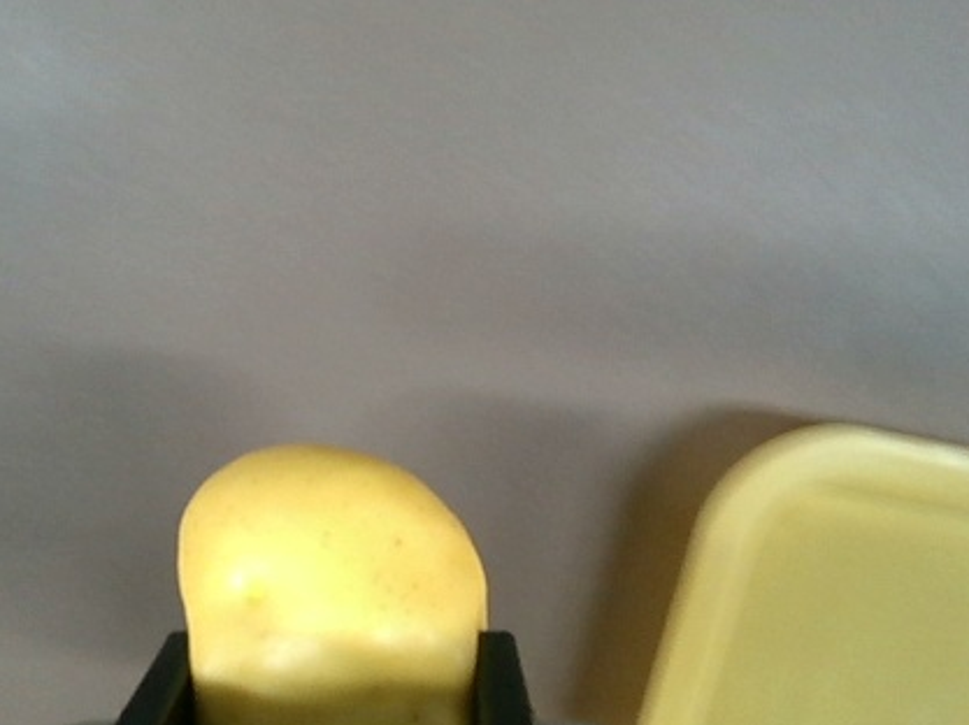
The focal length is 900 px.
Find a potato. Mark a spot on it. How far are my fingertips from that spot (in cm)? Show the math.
Where the fingertips would meet: at (341, 719), depth ≈ 16.4 cm
Potato: at (331, 579), depth ≈ 13.3 cm
Ahead = object depth - fingertip depth = 13.3 - 16.4 = -3.1 cm
Right of the fingertips ≈ 0.1 cm
Down from the fingertips ≈ -3.3 cm
Distance = √(ahead² + right² + down²) = √((-3.1)² + 0.1² + (-3.3)²) = 4.5 cm
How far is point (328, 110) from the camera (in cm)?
23.6
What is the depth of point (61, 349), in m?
0.25
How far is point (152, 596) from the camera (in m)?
0.26
